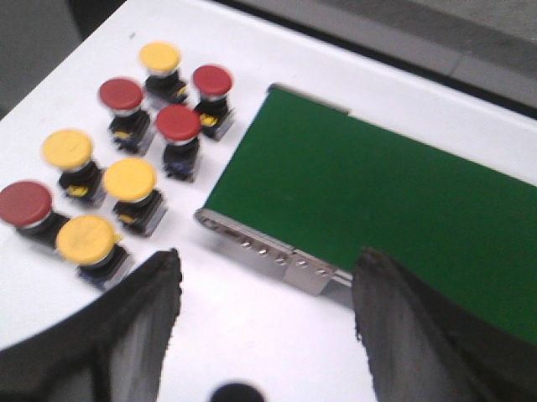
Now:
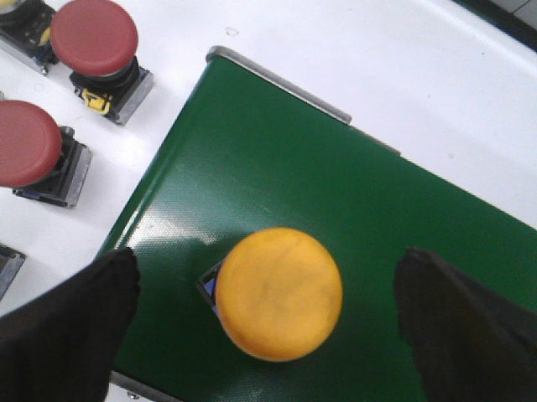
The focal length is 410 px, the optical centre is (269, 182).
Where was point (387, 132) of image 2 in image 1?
hidden
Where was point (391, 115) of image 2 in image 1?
hidden
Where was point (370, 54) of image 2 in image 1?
[362, 99]
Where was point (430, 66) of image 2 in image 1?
[403, 104]
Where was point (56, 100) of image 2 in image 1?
hidden
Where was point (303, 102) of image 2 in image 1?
[321, 103]
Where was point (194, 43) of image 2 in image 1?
[255, 100]
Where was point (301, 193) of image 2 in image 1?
[326, 145]
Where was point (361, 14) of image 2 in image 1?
[353, 80]
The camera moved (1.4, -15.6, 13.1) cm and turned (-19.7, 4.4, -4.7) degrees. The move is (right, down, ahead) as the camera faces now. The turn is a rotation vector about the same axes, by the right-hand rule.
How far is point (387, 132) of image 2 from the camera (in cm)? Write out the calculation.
Same point in image 1: hidden, so can't triangulate
Depth ~ 29.7 cm
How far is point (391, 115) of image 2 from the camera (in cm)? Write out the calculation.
Same point in image 1: hidden, so can't triangulate
Depth ~ 30.0 cm
